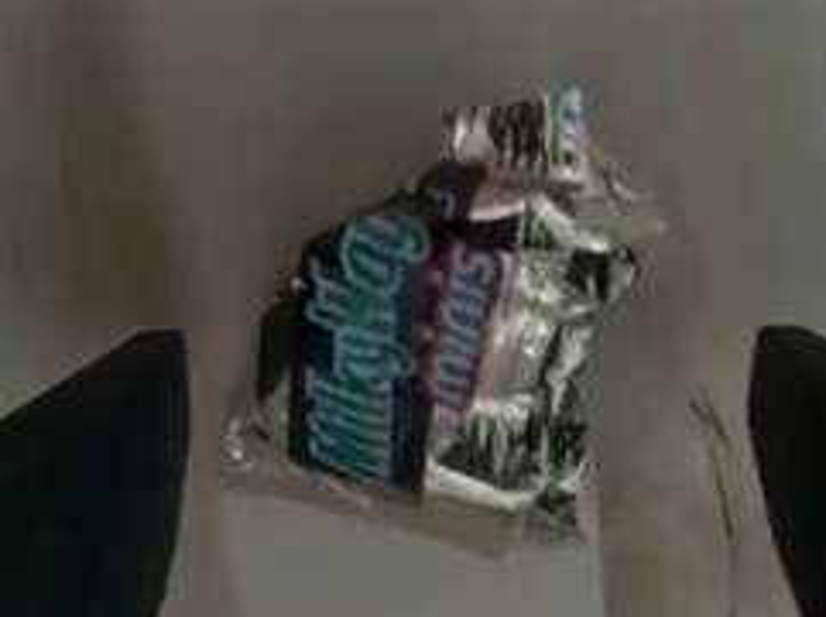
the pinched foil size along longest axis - 0.040m.
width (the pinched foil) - 0.027m.
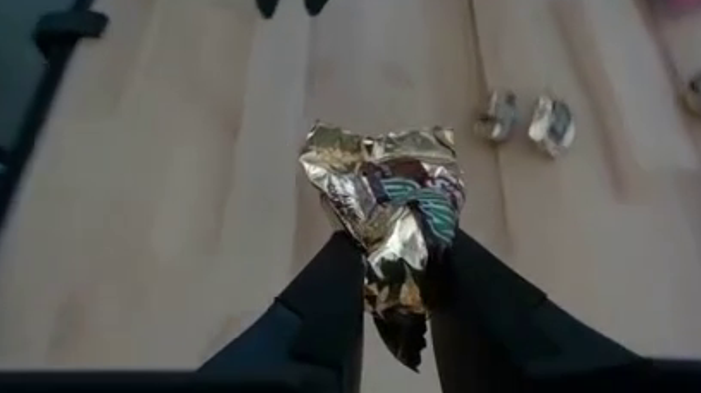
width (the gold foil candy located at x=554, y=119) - 0.030m.
